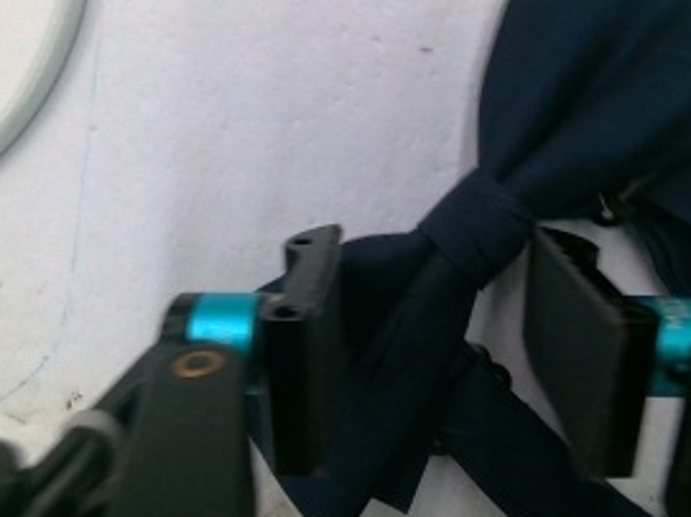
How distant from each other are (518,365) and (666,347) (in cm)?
4.4

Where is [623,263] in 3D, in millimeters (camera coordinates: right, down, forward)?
(54, 1, 104)

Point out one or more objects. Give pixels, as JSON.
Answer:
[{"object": "navy bow tie", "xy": [608, 103]}]

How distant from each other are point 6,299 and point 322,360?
9.9cm

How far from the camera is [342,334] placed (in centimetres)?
9.1

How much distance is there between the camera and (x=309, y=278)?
80 mm

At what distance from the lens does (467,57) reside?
114 mm

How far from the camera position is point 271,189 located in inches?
4.86

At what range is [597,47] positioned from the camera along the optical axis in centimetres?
9.8

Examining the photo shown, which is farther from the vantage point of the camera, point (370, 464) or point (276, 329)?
point (370, 464)

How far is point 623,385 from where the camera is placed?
0.066m

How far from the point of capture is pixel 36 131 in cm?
13.6

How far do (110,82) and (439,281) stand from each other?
0.093m

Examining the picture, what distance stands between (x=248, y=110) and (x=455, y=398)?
0.076 metres

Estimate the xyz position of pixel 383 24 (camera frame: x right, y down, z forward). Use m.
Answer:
(0.008, -0.051, 0.118)

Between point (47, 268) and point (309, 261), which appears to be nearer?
point (309, 261)

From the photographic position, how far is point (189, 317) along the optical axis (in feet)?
0.254

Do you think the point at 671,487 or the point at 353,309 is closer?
the point at 671,487
